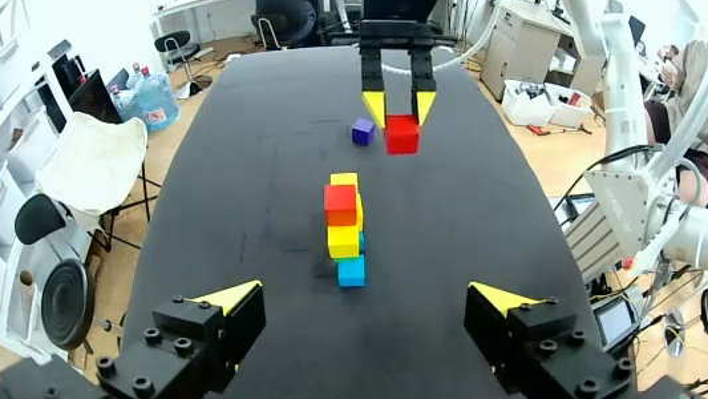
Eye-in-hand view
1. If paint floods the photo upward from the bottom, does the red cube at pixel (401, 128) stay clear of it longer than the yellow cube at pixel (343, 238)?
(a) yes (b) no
a
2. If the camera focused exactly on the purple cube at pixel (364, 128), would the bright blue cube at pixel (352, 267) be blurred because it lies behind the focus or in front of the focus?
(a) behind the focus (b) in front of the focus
b
